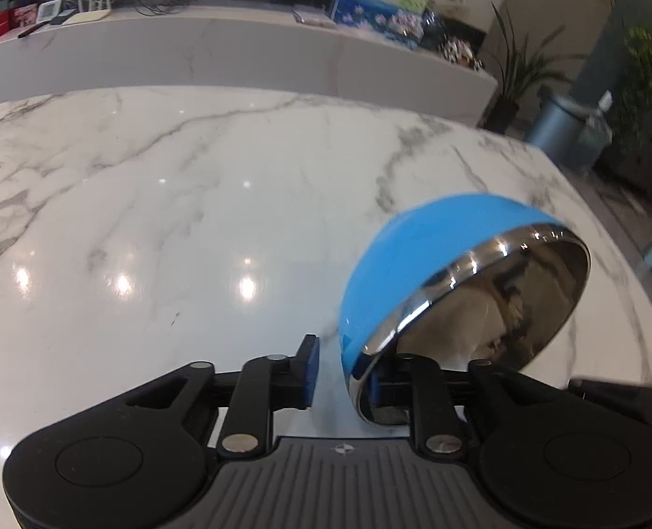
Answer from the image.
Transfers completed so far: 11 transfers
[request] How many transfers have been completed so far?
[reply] 11 transfers
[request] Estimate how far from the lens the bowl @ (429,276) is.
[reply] 101mm
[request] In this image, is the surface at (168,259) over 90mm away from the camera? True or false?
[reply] true
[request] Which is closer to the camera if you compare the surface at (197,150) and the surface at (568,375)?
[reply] the surface at (568,375)
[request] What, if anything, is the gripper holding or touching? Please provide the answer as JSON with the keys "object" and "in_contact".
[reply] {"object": "blue bowl with a shiny metallic interior", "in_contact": true}
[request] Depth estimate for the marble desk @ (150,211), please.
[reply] 228mm
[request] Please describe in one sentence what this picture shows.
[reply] A black two-fingered gripper holds a tilted bowl with a blue exterior and a shiny metallic interior above a white marble-patterned table, with a counter, a potted plant and a bin in the background.
